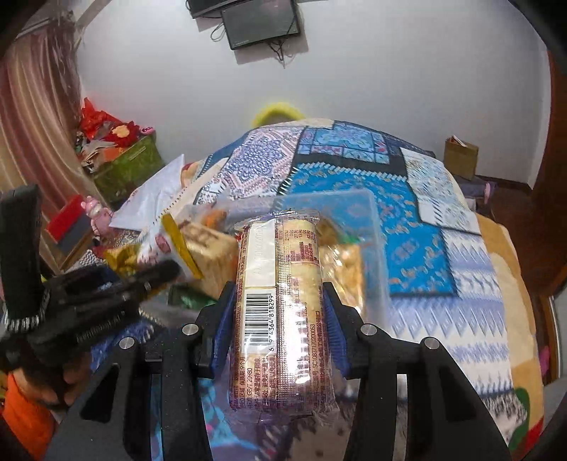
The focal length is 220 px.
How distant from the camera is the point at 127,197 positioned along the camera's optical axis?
1052 millimetres

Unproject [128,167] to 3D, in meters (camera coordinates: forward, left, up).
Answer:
(1.197, 1.018, 0.461)

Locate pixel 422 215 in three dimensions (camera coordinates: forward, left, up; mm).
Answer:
(262, -208, 29)

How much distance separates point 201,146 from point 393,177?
1417 millimetres

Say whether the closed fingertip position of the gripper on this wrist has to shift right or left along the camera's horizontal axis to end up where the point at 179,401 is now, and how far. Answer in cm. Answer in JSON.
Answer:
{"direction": "left", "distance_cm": 2.8}

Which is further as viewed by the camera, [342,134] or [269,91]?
[269,91]

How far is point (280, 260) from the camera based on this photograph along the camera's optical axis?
0.361 feet

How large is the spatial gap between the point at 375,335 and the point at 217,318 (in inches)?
2.49

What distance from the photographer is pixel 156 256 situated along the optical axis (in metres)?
0.177

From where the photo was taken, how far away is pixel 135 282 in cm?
12.9

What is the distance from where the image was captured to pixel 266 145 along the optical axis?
461mm

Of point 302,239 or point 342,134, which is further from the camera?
point 342,134

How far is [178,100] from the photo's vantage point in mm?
1171

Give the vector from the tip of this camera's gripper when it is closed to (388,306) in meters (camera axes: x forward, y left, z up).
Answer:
(0.002, -0.076, -0.012)

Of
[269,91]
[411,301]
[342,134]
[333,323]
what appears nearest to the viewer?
[333,323]

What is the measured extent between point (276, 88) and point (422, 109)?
2.847 ft

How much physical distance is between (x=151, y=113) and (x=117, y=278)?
5.407 ft

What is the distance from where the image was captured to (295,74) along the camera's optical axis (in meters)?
0.969

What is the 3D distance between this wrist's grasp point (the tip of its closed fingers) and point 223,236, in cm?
8.8

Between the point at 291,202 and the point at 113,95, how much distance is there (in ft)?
6.399

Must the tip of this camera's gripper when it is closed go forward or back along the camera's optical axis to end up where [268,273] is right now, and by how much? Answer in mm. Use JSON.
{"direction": "back", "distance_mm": 23}

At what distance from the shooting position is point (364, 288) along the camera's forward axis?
0.158 m

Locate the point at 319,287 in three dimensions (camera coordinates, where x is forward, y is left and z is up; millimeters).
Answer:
(102, -20, -25)

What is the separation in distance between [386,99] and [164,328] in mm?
1364

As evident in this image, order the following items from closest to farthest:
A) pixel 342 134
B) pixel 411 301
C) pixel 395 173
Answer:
1. pixel 411 301
2. pixel 395 173
3. pixel 342 134

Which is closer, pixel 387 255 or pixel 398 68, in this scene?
pixel 387 255

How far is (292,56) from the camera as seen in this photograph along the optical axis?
35.05 inches
